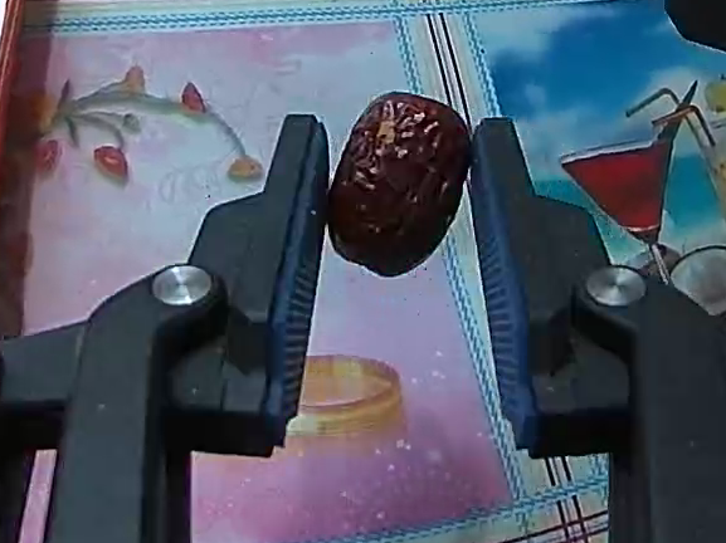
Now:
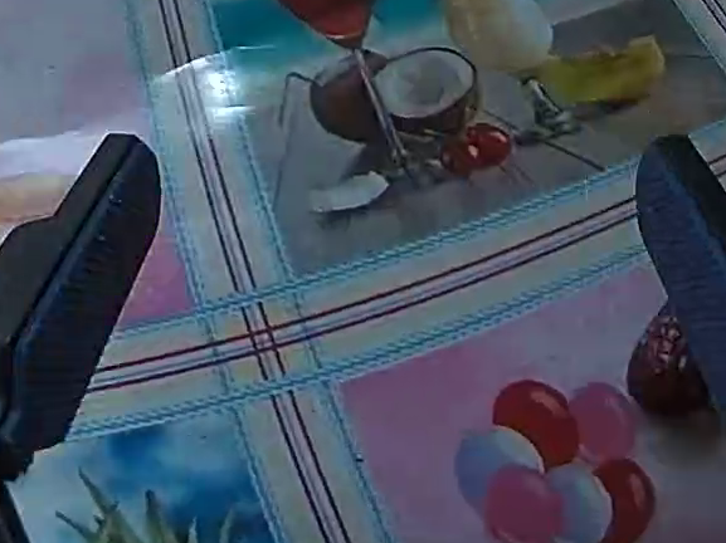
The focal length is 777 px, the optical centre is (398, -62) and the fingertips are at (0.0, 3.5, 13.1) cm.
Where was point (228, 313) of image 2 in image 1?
[544, 507]
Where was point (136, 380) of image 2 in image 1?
out of view
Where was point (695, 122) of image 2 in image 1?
out of view
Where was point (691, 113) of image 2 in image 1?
out of view
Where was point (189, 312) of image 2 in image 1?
[507, 506]
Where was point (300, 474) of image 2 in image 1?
out of view
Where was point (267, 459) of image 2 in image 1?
out of view
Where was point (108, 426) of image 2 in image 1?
out of view
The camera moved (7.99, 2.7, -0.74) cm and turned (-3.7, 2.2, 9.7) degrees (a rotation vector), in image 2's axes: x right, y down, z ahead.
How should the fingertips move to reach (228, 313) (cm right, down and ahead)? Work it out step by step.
In image 1: (544, 507)
Lens distortion: too large to triangulate
Depth by eye ≈ 14.6 cm
Right of the camera ≈ -3.6 cm
Down from the camera ≈ 7.8 cm
Offset = (right, down, depth) - fingertips = (-3.6, 7.8, 14.6) - (0.0, 3.5, 13.1) = (-3.6, 4.3, 1.5) cm
Between the fingers? no
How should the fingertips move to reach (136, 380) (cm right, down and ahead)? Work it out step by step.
In image 1: out of view, so can't triangulate
Depth by eye ≈ 13.3 cm
Right of the camera ≈ -5.3 cm
Down from the camera ≈ 9.0 cm
Offset = (right, down, depth) - fingertips = (-5.3, 9.0, 13.3) - (0.0, 3.5, 13.1) = (-5.3, 5.5, 0.2) cm
Between the fingers? no
